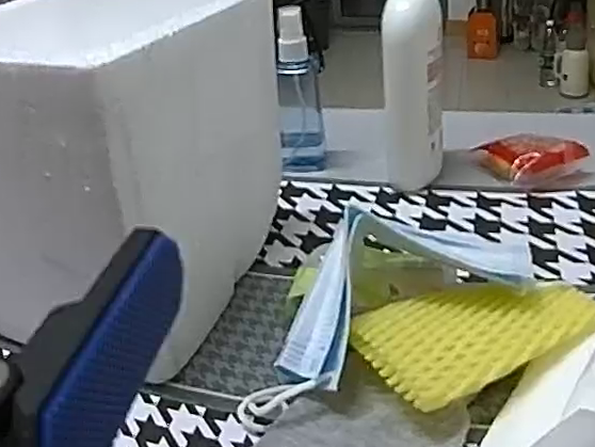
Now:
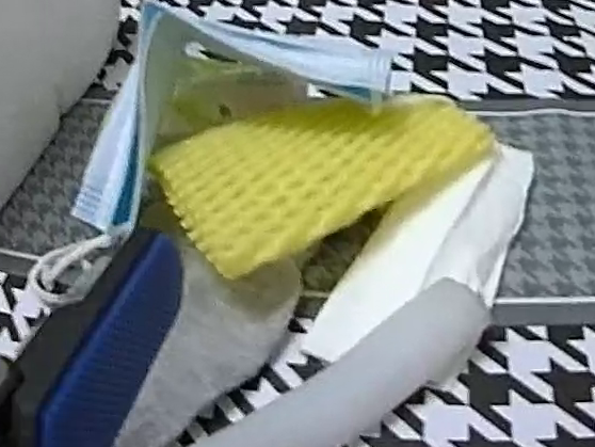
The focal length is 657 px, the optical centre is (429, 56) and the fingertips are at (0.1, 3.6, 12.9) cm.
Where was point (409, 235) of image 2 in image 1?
[548, 383]
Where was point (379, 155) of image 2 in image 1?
[527, 325]
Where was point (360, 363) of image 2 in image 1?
out of view
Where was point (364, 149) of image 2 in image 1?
[515, 321]
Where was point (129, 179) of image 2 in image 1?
[335, 340]
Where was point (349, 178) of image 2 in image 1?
[508, 341]
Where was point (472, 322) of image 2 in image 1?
out of view
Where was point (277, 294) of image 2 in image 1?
[452, 426]
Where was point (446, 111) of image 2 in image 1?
[570, 293]
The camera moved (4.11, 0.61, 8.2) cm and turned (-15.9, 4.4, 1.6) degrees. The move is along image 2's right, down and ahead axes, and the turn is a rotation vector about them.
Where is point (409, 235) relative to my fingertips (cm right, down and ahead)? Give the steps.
Match in image 1: (548, 383)
Lens distortion: too large to triangulate
Depth: about 21.4 cm
Right of the camera: about -0.6 cm
Down from the camera: about 6.0 cm
From the fingertips = (right, down, depth) - fingertips = (-0.6, 6.0, 21.4) - (0.1, 3.6, 12.9) = (-0.7, 2.4, 8.5) cm
Would the fingertips close on that exact spot? no
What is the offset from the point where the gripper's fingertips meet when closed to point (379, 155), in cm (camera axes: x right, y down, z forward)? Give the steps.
Match in image 1: (527, 325)
Lens distortion: too large to triangulate
Depth: about 22.3 cm
Right of the camera = (x - centre x) * depth / focal length = (379 - 429) * 22.3 / 657 = -1.7 cm
Down from the camera = (y - centre y) * depth / focal length = (155 - 56) * 22.3 / 657 = 3.4 cm
From the fingertips = (right, down, depth) - fingertips = (-1.7, 3.4, 22.3) - (0.1, 3.6, 12.9) = (-1.8, -0.2, 9.4) cm
Would the fingertips close on that exact spot? no
